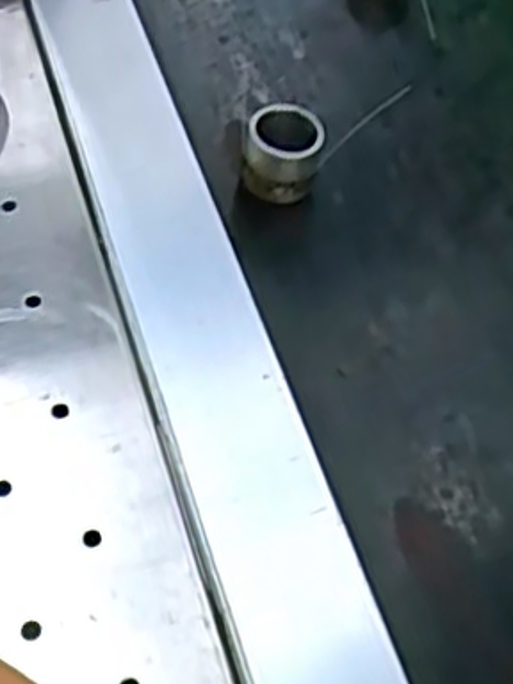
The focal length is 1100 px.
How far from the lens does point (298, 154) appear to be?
0.357 metres

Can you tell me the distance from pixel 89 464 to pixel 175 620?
50 mm

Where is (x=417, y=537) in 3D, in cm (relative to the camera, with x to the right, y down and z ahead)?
(4.3, 5.2, 30.7)

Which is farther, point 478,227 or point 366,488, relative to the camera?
point 478,227

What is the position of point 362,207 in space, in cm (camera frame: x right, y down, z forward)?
(3.5, -4.6, 37.0)

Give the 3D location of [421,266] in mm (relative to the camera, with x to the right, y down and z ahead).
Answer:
(53, -25, 359)

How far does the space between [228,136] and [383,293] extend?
0.087 meters

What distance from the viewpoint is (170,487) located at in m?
0.300

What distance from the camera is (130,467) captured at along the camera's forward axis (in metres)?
0.303

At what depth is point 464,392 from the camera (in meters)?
0.336

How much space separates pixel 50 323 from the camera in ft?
1.081

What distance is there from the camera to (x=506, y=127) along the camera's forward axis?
40.5 centimetres

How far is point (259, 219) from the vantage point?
37.2 cm

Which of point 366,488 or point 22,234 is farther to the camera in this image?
point 22,234

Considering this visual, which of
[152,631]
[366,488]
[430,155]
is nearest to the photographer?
[152,631]

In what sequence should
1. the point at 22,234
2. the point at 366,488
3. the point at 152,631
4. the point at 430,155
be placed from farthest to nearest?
the point at 430,155 → the point at 22,234 → the point at 366,488 → the point at 152,631

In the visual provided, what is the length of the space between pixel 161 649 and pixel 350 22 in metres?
0.266

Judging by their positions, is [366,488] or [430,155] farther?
[430,155]

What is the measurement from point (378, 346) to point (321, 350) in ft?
0.060

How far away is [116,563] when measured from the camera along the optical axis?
0.287 m

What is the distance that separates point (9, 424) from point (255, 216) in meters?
0.116

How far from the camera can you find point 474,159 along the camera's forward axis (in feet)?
1.292

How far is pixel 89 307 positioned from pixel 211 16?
0.151m
